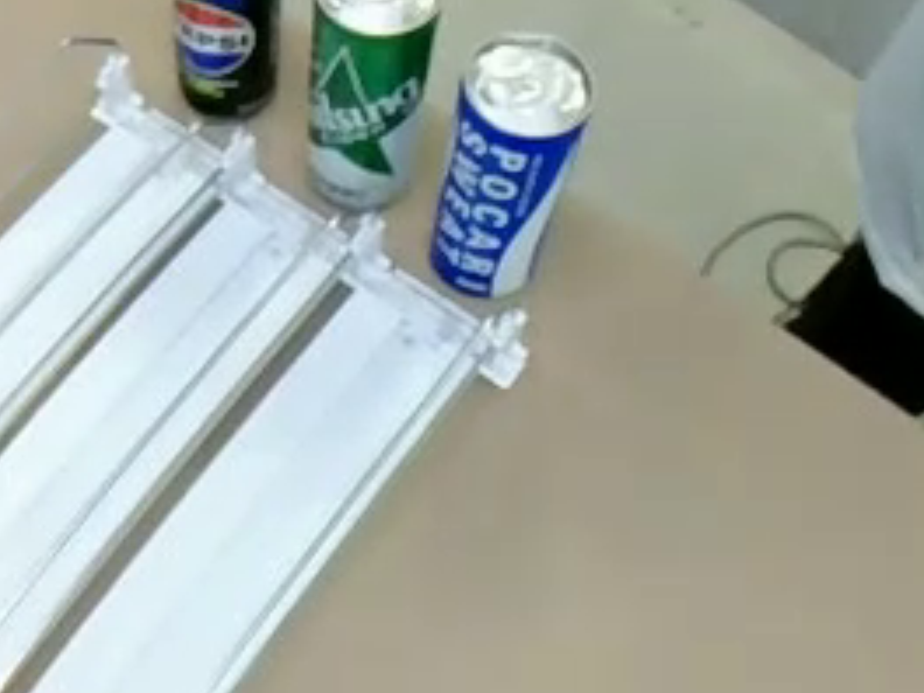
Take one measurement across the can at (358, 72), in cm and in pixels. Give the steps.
Physical span ≈ 4.7 cm
Edge pixels: (312, 68), (424, 79)
Span in pixels = √((424 − 312)² + (79 − 68)²) = 113 px
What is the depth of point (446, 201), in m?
0.54
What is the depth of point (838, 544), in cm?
57.7
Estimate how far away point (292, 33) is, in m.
0.62
